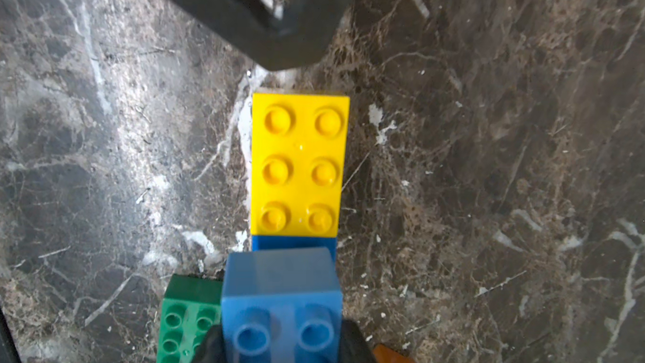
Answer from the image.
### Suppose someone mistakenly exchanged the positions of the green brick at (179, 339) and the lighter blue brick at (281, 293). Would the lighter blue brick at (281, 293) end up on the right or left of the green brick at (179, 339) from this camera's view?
left

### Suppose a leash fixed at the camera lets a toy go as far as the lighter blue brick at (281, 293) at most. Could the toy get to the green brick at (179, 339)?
no

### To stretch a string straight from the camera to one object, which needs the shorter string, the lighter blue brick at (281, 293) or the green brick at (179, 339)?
the lighter blue brick

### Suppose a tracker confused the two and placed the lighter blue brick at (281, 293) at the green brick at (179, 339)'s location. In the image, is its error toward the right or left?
left

